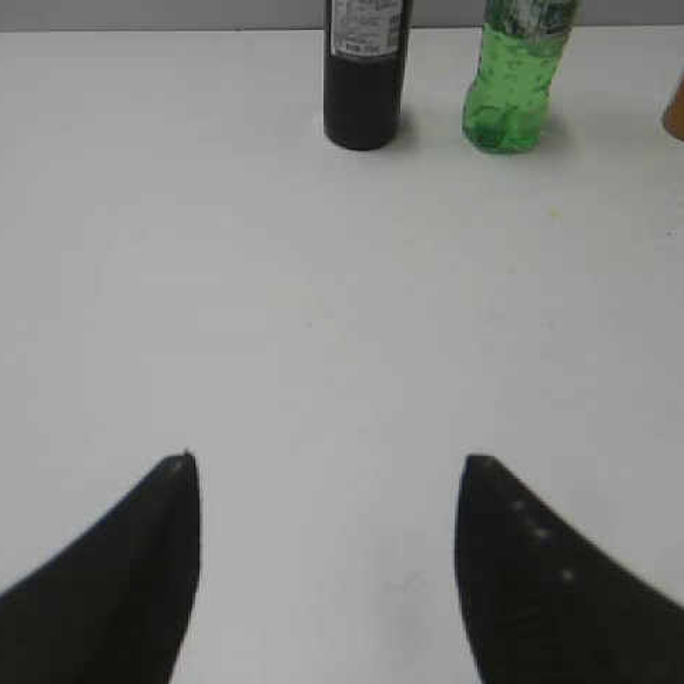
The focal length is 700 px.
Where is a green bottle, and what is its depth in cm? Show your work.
Location: (526, 32)
Edge pixels: (479, 64), (550, 80)
Size in pixels = √((550 - 479)² + (80 - 64)²) = 73 px
Actual size ≈ 5.0 cm
Distance = focal length × actual size / size in pixels = 700 × 5.0 / 73 = 47.9 cm
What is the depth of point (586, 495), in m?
0.353
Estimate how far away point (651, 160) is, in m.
0.533
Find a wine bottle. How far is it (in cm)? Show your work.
Location: (366, 32)
Edge pixels: (325, 74), (402, 75)
Size in pixels = √((402 - 325)² + (75 - 74)²) = 77 px
Actual size ≈ 5.5 cm
Distance = focal length × actual size / size in pixels = 700 × 5.5 / 77 = 50.0 cm
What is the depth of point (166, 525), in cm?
9.7
